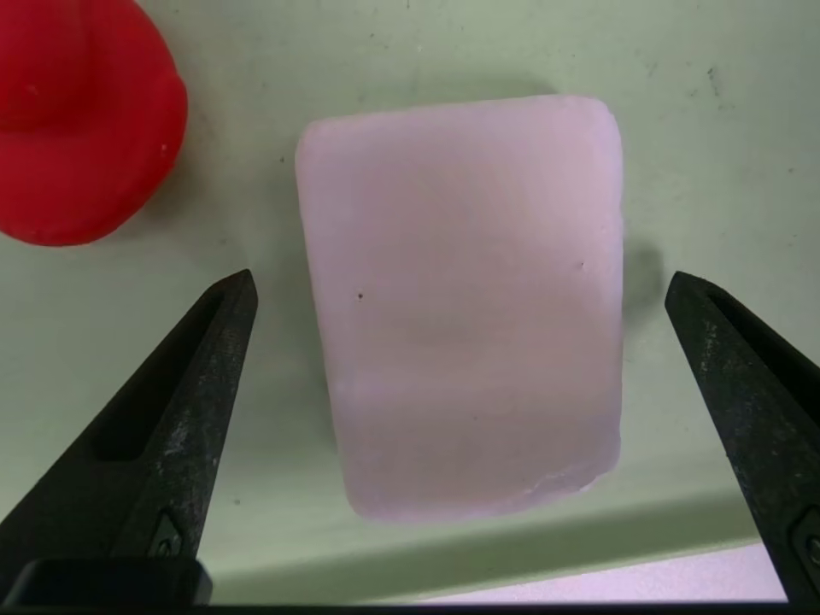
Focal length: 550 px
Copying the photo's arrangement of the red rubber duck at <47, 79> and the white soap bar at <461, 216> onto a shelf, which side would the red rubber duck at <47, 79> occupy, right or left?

left

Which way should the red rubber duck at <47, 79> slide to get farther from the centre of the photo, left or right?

left

